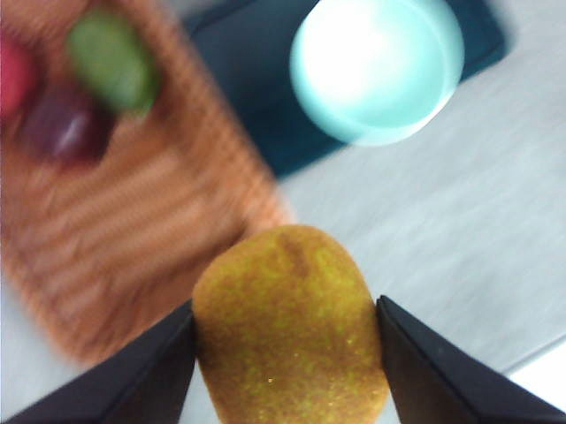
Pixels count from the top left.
In the actual world, pixel (171, 59) is how far from the golden oval fruit @ (287, 331)?
Answer: Approximately 0.255 m
Distance of pixel (519, 151) from the lens?
Answer: Approximately 0.370 m
depth from camera for pixel (523, 316)
Answer: Approximately 0.371 m
Between pixel (546, 152) and the golden oval fruit @ (287, 331), which is further from where the shot was taken?
Answer: Pixel (546, 152)
